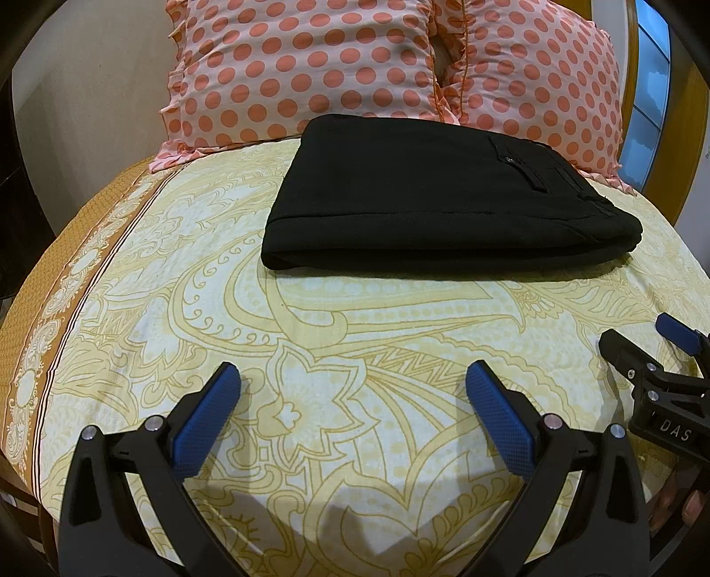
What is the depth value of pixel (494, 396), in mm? 80
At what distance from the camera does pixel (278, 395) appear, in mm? 107
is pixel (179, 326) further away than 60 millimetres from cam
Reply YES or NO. YES
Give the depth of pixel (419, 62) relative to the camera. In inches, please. 11.5
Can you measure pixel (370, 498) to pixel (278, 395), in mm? 57
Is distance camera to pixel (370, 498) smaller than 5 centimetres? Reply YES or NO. NO
